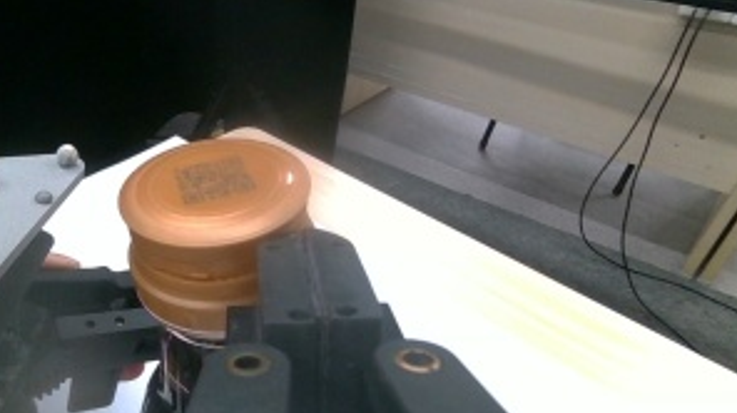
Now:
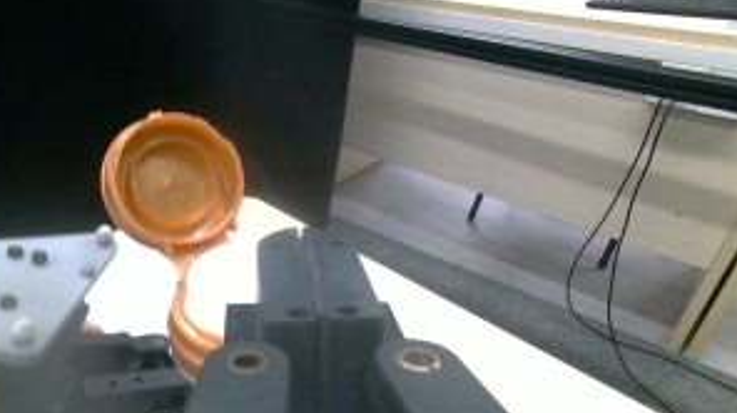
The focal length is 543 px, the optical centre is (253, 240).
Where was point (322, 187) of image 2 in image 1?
[328, 118]
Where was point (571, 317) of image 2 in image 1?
[583, 245]
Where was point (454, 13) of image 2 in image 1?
out of view
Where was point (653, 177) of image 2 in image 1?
[678, 98]
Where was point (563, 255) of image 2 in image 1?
[578, 182]
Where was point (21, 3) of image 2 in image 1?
out of view
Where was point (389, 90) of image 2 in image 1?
[399, 11]
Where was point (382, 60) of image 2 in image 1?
out of view
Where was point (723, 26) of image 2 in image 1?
out of view
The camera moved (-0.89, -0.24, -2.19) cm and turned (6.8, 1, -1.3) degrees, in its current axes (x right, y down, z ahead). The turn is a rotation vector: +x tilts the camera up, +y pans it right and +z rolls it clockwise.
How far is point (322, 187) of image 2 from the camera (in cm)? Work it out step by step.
Match in image 1: (328, 118)
Lens distortion: small
Corrected for the turn = (328, 118) rotated by (-6.8, -1, 1.3) degrees = (319, 186)
Disparity in x = 319 − 322 = -3 px, too small to triangulate
Depth ≈ 157.0 cm
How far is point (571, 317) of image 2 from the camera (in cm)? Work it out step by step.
Match in image 1: (583, 245)
Lens distortion: small
Corrected for the turn = (583, 245) rotated by (-6.8, -1, 1.3) degrees = (572, 317)
Disparity in x = 572 − 571 = 1 px, too small to triangulate
Depth ≈ 147.5 cm
